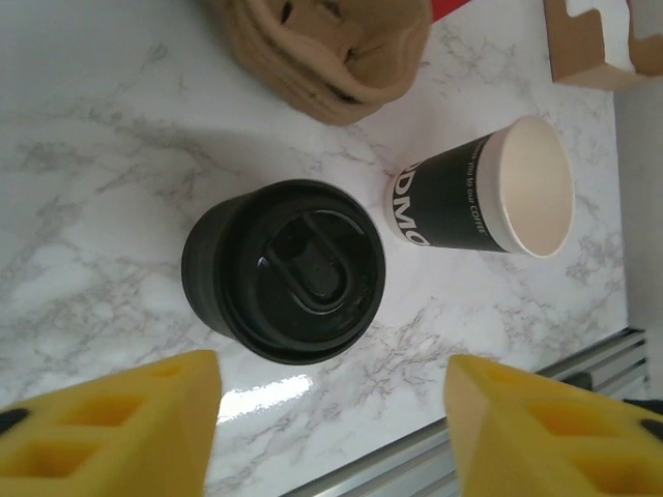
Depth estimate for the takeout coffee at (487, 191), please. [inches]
9.1
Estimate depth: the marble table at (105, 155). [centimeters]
20.8
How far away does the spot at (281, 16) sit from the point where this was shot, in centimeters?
23.5
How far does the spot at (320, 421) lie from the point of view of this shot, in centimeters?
28.0
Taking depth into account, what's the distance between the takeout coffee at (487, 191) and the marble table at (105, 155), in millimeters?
208
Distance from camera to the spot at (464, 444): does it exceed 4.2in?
no
